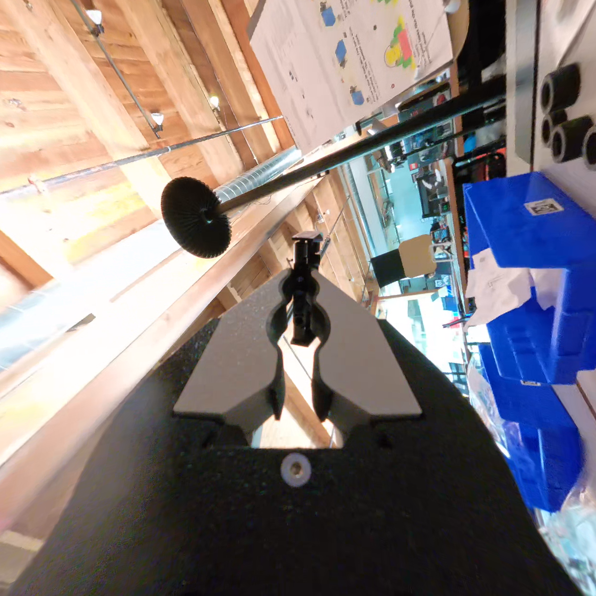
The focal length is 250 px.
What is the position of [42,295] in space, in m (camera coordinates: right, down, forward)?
(-1.334, -0.015, 1.303)

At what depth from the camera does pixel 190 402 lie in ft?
0.219

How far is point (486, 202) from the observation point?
0.388 metres

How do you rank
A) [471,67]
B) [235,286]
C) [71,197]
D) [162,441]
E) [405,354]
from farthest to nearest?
[235,286] → [71,197] → [471,67] → [405,354] → [162,441]

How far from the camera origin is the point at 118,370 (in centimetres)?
173.1

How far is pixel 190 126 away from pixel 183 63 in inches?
23.71

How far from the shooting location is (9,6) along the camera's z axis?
72.85 inches

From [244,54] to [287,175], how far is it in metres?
5.420

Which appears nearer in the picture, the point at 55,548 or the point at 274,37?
the point at 55,548

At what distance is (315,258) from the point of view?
136mm

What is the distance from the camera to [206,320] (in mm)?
3118

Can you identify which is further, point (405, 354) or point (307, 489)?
point (405, 354)

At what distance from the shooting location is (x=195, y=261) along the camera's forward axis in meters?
2.461

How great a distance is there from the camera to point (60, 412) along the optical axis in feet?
4.755

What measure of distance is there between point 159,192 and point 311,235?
9.624 feet

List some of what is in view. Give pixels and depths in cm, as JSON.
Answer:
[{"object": "plastic toy-brick beam", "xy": [304, 308], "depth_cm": 14.0}]

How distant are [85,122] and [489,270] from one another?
10.727ft

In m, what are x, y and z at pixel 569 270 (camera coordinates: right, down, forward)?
(0.268, -0.027, 0.247)
